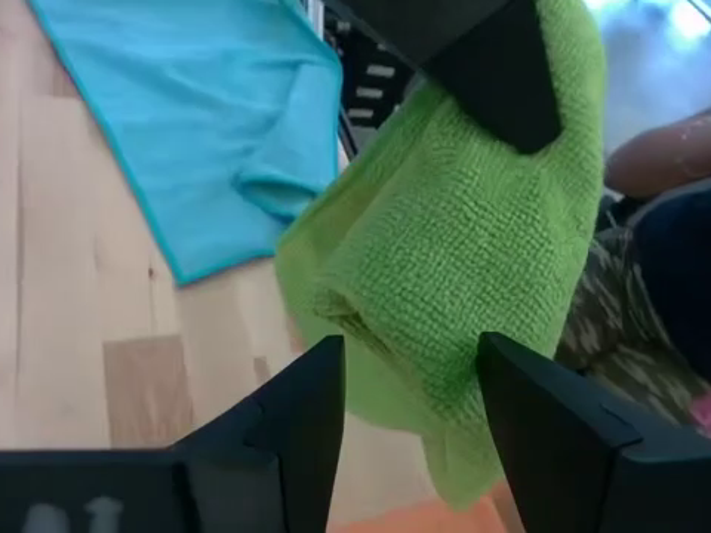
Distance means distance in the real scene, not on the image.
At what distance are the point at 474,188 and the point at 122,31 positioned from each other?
0.478 m

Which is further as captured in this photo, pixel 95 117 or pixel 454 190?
pixel 95 117

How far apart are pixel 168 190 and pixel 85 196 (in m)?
0.057

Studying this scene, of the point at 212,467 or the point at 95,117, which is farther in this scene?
the point at 95,117

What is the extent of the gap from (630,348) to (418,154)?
0.807m

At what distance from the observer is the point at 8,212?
323 millimetres

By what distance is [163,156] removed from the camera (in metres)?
0.396

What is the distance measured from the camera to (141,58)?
0.445m

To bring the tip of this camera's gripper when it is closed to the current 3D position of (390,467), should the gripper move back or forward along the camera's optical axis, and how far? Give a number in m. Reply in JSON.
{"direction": "forward", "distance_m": 0.211}

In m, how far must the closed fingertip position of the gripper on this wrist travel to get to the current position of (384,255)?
0.024

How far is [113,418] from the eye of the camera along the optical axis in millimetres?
276

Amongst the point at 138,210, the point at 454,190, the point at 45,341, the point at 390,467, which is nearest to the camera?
the point at 454,190

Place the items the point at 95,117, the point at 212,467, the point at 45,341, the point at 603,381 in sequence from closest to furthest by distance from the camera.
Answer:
the point at 212,467 < the point at 45,341 < the point at 95,117 < the point at 603,381

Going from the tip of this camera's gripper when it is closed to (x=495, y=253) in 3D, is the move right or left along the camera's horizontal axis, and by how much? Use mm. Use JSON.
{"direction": "right", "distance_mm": 20}

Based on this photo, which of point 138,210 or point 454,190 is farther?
point 138,210

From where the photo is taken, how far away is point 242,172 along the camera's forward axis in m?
0.407

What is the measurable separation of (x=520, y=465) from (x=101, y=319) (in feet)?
0.962

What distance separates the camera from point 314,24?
1.813 ft

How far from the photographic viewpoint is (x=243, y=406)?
0.070 metres

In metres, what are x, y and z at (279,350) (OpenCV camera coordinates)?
(-0.054, 0.059, 0.339)

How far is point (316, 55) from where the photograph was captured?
0.532 meters

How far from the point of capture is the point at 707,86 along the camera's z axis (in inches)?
134.96

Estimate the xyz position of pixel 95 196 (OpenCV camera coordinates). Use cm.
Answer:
(-19.1, -5.2, 35.5)

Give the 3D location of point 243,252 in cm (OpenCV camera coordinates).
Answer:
(-8.5, -1.1, 37.0)

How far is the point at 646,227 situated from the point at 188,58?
0.707 metres

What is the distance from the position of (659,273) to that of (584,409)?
0.782 metres

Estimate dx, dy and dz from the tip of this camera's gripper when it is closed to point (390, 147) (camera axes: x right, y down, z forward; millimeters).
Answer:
(-3, -53, 24)
